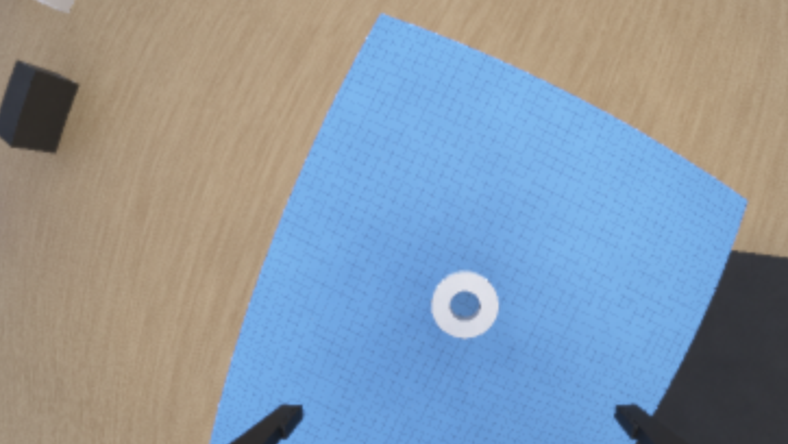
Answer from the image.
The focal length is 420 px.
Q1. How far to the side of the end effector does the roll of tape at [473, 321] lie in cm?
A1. right: 1.5 cm

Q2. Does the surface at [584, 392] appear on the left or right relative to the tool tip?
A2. right

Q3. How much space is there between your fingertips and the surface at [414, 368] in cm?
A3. 32.6 cm

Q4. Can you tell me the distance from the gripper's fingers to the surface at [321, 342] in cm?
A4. 35.0 cm

